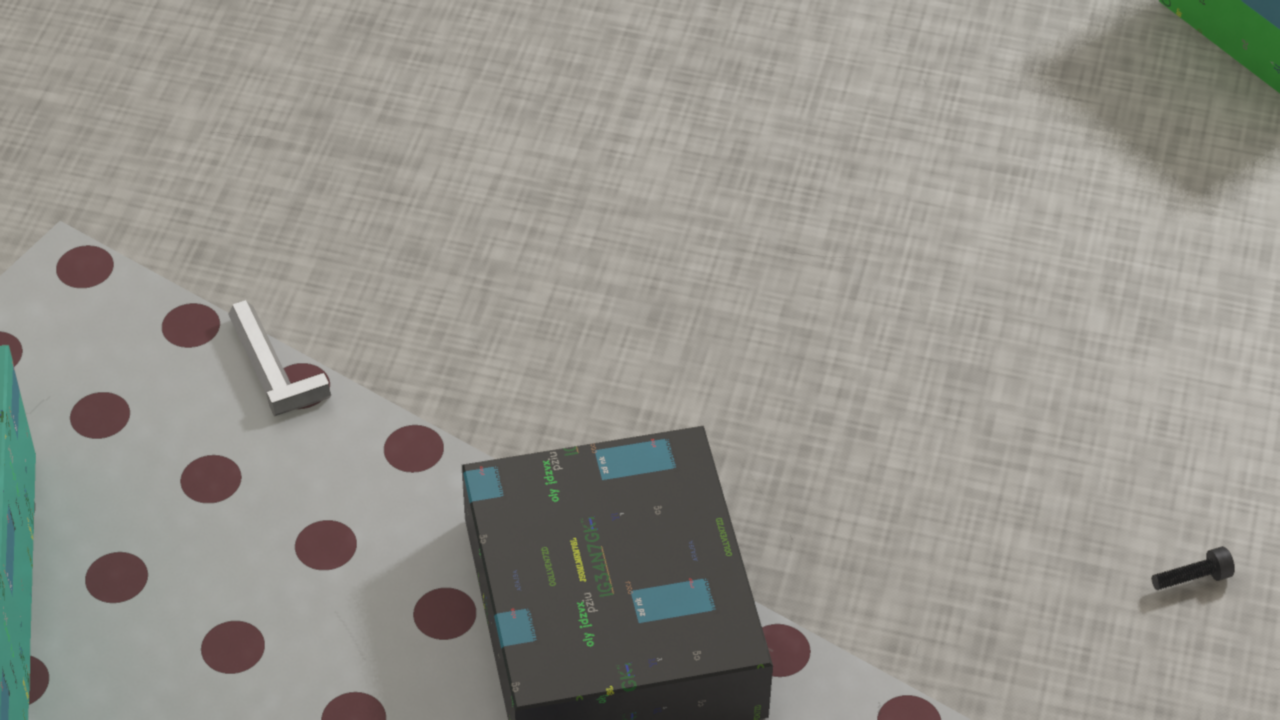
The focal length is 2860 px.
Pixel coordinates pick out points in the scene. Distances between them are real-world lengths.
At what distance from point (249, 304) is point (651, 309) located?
126 millimetres

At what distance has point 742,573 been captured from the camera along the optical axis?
0.806 m

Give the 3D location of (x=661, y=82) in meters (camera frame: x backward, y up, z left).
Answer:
(-0.970, 0.094, -0.007)

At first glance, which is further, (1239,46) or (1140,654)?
(1239,46)

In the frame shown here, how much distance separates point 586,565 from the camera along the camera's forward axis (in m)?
0.807

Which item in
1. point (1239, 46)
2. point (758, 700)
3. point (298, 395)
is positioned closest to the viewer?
point (758, 700)

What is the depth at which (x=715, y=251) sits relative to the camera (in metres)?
0.922

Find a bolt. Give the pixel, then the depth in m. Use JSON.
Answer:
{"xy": [1211, 566], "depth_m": 0.837}

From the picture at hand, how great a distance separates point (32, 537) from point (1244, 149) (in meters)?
0.415

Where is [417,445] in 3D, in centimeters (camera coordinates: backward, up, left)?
(-86.9, -2.6, 6.8)

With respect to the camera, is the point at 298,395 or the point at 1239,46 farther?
the point at 1239,46

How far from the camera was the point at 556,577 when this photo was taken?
804 millimetres

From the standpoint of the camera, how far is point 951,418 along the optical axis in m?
0.879

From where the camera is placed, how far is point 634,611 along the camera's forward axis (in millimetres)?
797

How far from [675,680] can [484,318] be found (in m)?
0.167

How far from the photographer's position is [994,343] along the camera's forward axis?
89.9 centimetres

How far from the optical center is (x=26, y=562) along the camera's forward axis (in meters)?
0.826

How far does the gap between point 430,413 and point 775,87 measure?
180 mm
